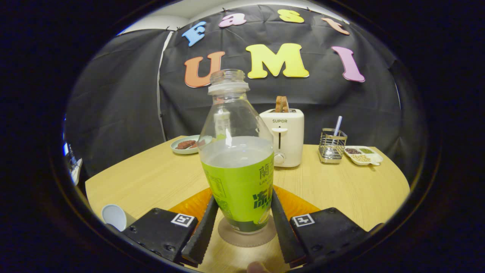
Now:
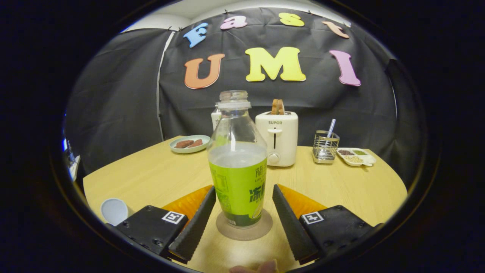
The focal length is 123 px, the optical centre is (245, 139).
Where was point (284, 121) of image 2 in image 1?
[289, 119]
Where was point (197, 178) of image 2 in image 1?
[200, 179]
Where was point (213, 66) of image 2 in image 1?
[214, 64]
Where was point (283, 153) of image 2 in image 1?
[288, 153]
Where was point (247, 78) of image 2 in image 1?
[249, 75]
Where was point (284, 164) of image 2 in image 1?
[289, 164]
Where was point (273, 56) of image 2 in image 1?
[275, 52]
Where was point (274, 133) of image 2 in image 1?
[279, 132]
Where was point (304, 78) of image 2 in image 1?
[307, 74]
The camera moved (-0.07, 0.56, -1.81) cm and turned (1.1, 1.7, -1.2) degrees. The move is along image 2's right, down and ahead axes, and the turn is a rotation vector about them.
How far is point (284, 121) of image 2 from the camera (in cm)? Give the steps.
In image 1: (289, 119)
Lens distortion: small
With the camera's turn undone = (289, 119) rotated by (-1.1, -1.7, 1.2) degrees = (285, 122)
Parallax in x = 285 - 284 = 1 px, too small to triangulate
Estimated depth: about 31.2 cm
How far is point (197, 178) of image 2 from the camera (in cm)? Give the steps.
In image 1: (200, 179)
Lens distortion: too large to triangulate
Estimated depth: about 30.6 cm
